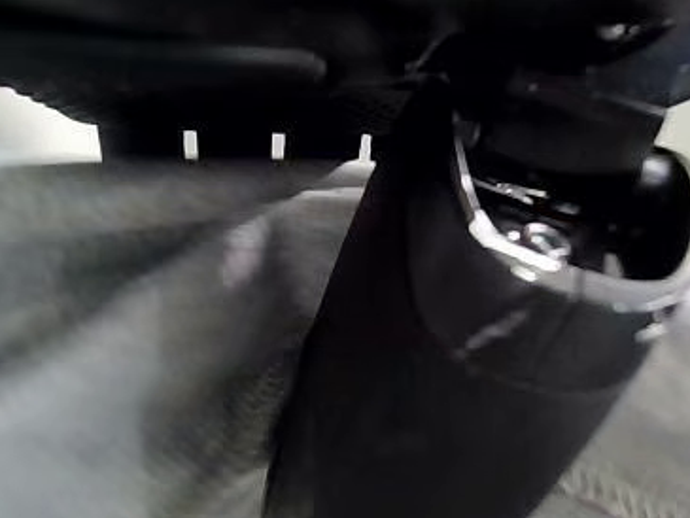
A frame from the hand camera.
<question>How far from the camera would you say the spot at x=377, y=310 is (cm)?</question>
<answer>7.2 cm</answer>
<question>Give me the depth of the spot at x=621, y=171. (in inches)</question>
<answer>2.7 in</answer>
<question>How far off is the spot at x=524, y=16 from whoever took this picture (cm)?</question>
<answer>6.1 cm</answer>
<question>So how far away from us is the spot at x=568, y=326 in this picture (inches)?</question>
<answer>2.5 in</answer>
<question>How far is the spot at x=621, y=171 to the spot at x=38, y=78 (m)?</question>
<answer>0.071 m</answer>
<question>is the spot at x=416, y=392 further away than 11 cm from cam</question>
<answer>no</answer>
